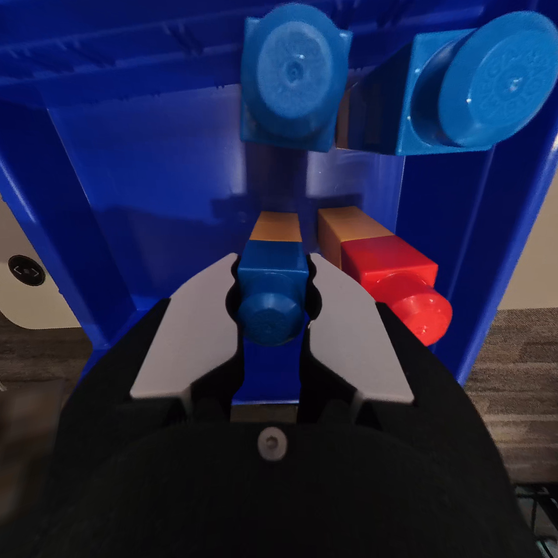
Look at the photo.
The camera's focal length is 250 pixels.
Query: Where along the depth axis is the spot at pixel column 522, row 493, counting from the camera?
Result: 193.9 centimeters.
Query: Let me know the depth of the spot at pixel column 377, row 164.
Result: 18.7 centimeters.
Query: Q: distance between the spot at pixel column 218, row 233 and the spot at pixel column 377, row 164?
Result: 14.1 centimeters.
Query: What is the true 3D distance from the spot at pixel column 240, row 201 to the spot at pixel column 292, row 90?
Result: 15.0 centimeters.
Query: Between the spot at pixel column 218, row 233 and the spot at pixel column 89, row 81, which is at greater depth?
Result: The spot at pixel column 218, row 233.
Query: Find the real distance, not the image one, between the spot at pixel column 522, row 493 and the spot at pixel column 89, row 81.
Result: 318.7 centimeters.
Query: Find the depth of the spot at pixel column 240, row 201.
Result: 20.3 centimeters.
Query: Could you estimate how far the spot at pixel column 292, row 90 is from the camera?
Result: 5.8 centimeters.
